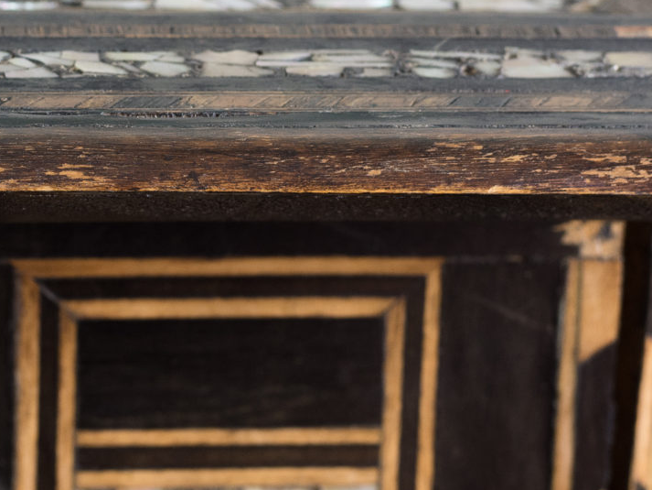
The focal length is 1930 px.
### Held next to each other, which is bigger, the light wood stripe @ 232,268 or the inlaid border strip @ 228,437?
the light wood stripe

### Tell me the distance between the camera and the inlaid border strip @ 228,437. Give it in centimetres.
44.6 centimetres

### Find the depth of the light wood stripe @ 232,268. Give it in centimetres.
43.8 centimetres

